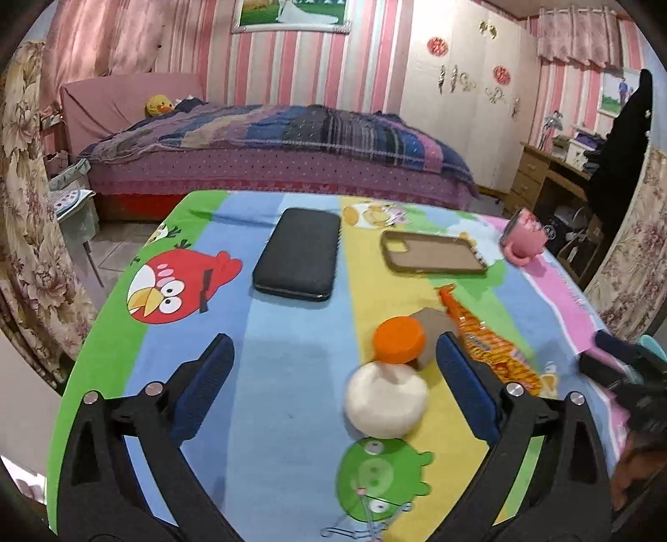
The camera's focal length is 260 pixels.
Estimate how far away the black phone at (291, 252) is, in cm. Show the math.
Actual size ≈ 8.1 cm
Opposite edges: (263, 249), (337, 258)
Size in the image = sqrt((337 - 263)^2 + (258 - 249)^2) = 75 px
Distance = focal length * actual size / size in the image = 260 * 8.1 / 75 = 28.1 cm
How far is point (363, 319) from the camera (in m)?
0.232
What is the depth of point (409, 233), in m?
0.349
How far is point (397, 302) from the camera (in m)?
0.255
